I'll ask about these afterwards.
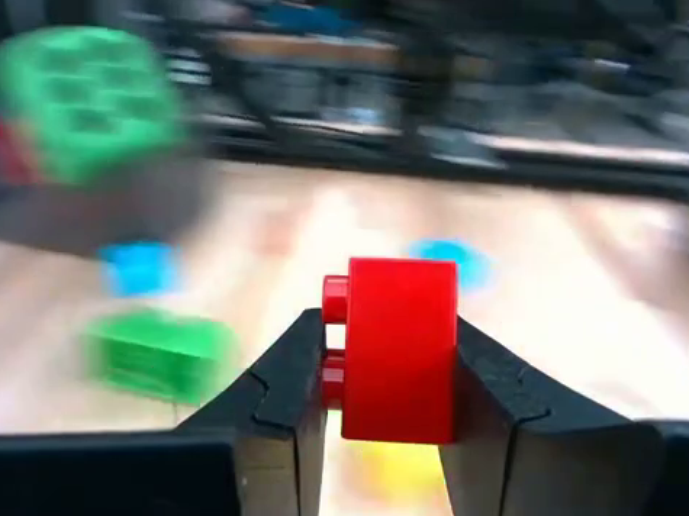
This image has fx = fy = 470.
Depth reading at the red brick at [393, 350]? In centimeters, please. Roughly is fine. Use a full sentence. The estimated depth of the red brick at [393, 350] from the camera is 8 centimetres.
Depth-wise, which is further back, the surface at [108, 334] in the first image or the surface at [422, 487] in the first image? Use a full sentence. Comparing the surface at [108, 334] in the first image with the surface at [422, 487] in the first image, the object at greater depth is the surface at [108, 334] in the first image.
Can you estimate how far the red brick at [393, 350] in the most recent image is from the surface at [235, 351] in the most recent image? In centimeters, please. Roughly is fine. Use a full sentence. The surface at [235, 351] in the most recent image and the red brick at [393, 350] in the most recent image sit about 20 centimetres from each other.
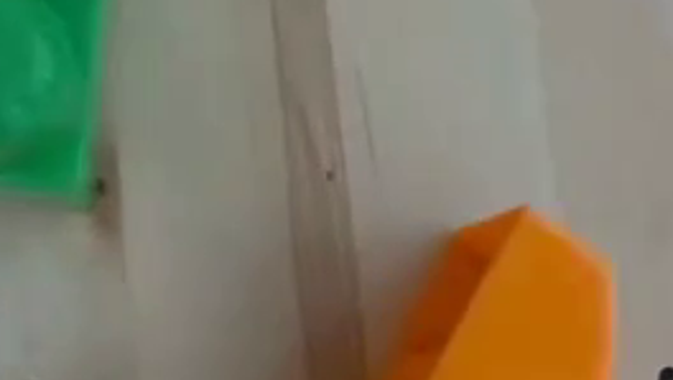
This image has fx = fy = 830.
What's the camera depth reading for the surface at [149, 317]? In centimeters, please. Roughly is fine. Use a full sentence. From the lens, the surface at [149, 317] is about 16 centimetres away.
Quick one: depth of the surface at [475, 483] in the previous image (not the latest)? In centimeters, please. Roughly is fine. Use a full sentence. The camera's distance to the surface at [475, 483] in the previous image (not the latest) comes out to 7 centimetres.
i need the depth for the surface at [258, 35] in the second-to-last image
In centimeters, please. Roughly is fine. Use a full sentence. In camera coordinates, the surface at [258, 35] in the second-to-last image has a depth of 145 centimetres.
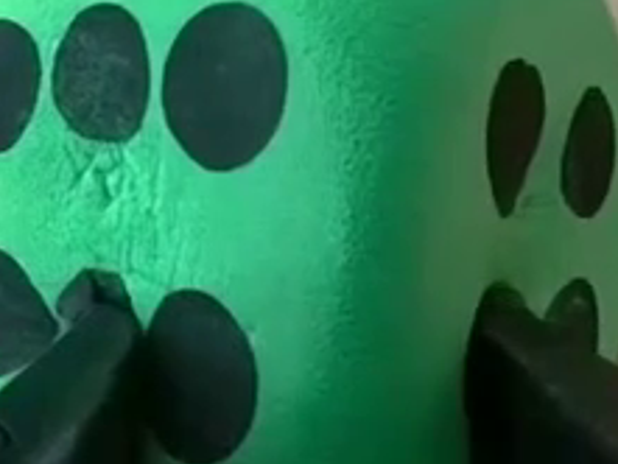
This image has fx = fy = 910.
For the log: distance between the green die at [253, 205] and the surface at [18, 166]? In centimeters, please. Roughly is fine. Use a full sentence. The distance of the green die at [253, 205] from the surface at [18, 166] is about 3 centimetres.
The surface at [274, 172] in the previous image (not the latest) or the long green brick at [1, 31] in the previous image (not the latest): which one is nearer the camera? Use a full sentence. Of the surface at [274, 172] in the previous image (not the latest) and the long green brick at [1, 31] in the previous image (not the latest), nearest the camera position is the long green brick at [1, 31] in the previous image (not the latest).
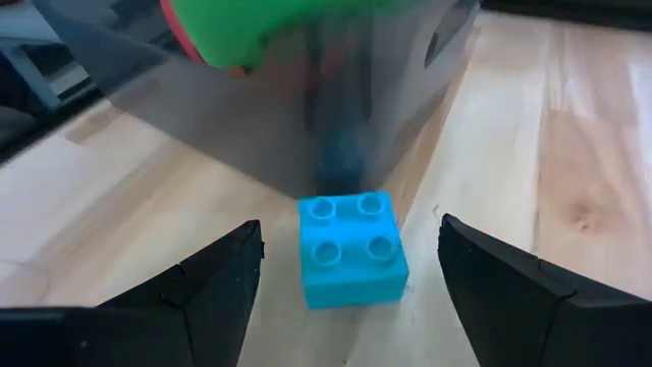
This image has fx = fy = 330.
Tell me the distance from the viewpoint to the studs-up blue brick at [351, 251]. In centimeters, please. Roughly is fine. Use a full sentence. Measured from the camera, the studs-up blue brick at [351, 251] is 10 centimetres away.
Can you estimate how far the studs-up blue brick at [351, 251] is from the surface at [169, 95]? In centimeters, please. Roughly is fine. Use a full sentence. As the crow flies, the surface at [169, 95] to the studs-up blue brick at [351, 251] is 10 centimetres.
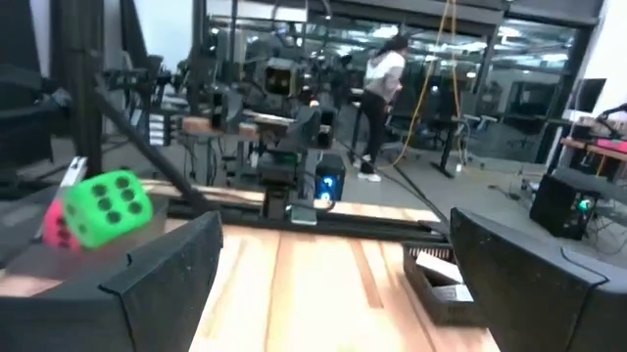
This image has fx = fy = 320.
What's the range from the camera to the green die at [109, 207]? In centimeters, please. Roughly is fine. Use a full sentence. Along the camera's viewing axis, the green die at [109, 207] is 39 centimetres out.
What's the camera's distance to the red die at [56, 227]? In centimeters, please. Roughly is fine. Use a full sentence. Seen from the camera, the red die at [56, 227] lies at a depth of 42 centimetres.
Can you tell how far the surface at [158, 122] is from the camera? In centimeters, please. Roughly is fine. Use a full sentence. The z-distance from the camera to the surface at [158, 122] is 166 centimetres.
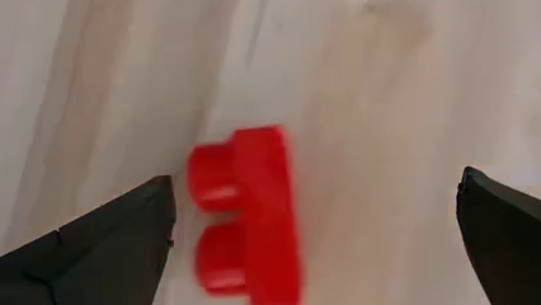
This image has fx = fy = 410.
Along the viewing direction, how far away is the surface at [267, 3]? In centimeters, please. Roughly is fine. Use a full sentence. The surface at [267, 3] is at a depth of 19 centimetres.
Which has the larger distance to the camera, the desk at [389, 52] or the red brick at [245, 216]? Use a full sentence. Between the red brick at [245, 216] and the desk at [389, 52], the one that lies farther from the camera is the desk.
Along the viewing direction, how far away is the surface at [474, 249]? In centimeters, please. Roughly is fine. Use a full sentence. The surface at [474, 249] appears at a camera distance of 10 centimetres.
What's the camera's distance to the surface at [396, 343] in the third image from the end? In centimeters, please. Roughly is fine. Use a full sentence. Measured from the camera, the surface at [396, 343] in the third image from the end is 10 centimetres away.
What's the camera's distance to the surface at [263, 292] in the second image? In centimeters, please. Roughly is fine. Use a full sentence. The surface at [263, 292] in the second image has a depth from the camera of 16 centimetres.
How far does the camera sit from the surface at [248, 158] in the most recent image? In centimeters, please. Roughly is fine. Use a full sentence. Along the camera's viewing axis, the surface at [248, 158] in the most recent image is 15 centimetres out.
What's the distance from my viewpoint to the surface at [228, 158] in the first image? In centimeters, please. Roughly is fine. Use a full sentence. Looking through the camera, the surface at [228, 158] in the first image is about 53 centimetres away.
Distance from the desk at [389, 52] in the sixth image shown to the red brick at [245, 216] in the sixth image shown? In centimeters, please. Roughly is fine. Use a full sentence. As the crow flies, the red brick at [245, 216] in the sixth image shown to the desk at [389, 52] in the sixth image shown is 10 centimetres.
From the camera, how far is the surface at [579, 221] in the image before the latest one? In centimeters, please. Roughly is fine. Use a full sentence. The camera sees the surface at [579, 221] in the image before the latest one at a depth of 279 centimetres.
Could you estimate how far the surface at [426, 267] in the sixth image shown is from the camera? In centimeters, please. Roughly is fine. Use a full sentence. From the lens, the surface at [426, 267] in the sixth image shown is about 19 centimetres away.
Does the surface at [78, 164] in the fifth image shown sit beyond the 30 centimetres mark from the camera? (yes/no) Yes.
